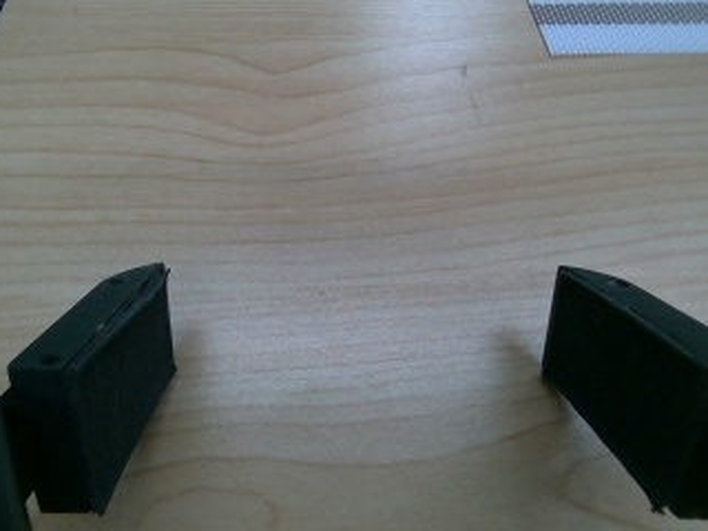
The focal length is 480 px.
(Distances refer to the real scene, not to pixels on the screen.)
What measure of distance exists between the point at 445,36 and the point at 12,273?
5.66 inches

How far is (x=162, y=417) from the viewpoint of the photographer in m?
0.095

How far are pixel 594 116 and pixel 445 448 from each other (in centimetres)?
10.6

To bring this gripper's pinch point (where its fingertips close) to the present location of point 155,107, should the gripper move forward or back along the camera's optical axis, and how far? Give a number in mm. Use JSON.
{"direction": "forward", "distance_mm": 21}

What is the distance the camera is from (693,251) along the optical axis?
12.5cm

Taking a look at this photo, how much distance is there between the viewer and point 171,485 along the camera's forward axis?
90 millimetres

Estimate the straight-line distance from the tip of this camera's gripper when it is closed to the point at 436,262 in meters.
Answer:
0.021

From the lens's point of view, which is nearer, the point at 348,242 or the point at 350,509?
the point at 350,509

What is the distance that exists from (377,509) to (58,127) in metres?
0.127

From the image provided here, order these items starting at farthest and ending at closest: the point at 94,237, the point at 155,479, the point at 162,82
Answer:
the point at 162,82, the point at 94,237, the point at 155,479

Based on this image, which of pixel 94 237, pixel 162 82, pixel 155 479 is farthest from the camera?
pixel 162 82

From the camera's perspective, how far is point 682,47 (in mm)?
163

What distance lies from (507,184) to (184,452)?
10.2cm

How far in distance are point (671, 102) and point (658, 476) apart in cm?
12.4

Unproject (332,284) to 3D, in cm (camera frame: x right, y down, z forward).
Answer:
(-0.5, 0.4, 11.3)

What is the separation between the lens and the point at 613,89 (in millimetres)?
151

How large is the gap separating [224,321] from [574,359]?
70 mm

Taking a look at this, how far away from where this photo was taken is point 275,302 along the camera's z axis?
110 mm

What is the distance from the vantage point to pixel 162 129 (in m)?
0.130

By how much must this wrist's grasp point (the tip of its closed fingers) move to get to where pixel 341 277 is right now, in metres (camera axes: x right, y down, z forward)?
(-0.004, -0.004, 0.001)

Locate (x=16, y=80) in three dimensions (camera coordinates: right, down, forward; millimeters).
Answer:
(-101, -55, 134)

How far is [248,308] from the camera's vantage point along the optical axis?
108 millimetres

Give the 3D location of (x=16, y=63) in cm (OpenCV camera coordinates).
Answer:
(-10.3, -6.2, 13.7)

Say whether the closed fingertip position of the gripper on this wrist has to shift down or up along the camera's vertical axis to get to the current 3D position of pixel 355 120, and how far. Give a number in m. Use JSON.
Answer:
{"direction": "up", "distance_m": 0.048}

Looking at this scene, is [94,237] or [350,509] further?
[94,237]

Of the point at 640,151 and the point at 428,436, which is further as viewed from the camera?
the point at 640,151

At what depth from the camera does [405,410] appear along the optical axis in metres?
0.101
